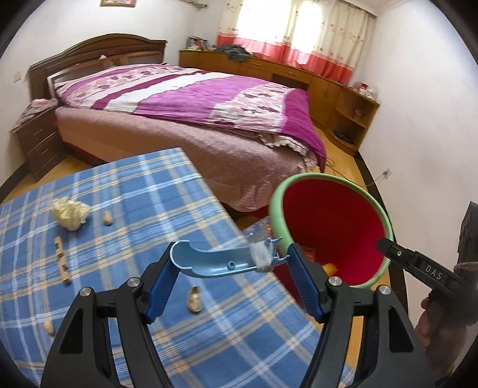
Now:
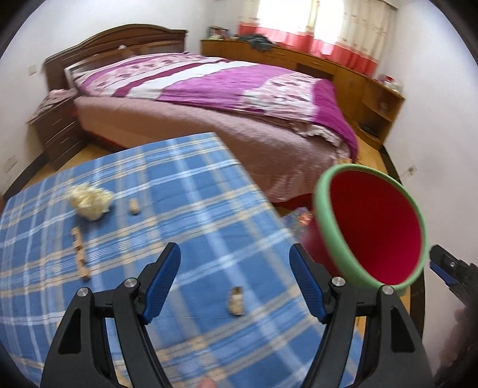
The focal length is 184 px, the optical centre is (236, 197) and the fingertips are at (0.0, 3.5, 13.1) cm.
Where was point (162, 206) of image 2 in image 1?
[131, 217]
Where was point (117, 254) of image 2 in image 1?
[94, 260]
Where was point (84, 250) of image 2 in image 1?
[65, 257]
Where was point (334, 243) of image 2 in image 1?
[286, 248]
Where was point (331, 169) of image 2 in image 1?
[288, 179]
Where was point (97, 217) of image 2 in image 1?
[76, 227]
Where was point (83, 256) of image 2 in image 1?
[65, 262]
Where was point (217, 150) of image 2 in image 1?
[182, 165]
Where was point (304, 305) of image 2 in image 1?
[259, 304]
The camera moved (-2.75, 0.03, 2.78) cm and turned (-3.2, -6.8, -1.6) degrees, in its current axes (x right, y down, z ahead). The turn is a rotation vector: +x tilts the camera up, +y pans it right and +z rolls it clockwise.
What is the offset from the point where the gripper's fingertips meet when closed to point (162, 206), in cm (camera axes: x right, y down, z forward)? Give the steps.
Match in image 1: (131, 217)
Lens distortion: too large to triangulate
Depth ≈ 23.1 cm
Right of the camera ≈ -10.0 cm
Down from the camera ≈ 1.1 cm
From the fingertips = (right, down, depth) - fingertips = (-10.0, 1.1, 23.1) - (0.0, 3.5, 13.1) = (-10.0, -2.4, 10.0) cm
Would the fingertips close on that exact spot? no
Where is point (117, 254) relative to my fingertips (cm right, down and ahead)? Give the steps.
Match in image 1: (94, 260)
Lens distortion: too large to triangulate
Depth ≈ 17.5 cm
Right of the camera ≈ -13.9 cm
Down from the camera ≈ 6.6 cm
From the fingertips = (right, down, depth) - fingertips = (-13.9, 6.6, 17.5) - (0.0, 3.5, 13.1) = (-13.9, 3.1, 4.4) cm
Would the fingertips close on that exact spot? no
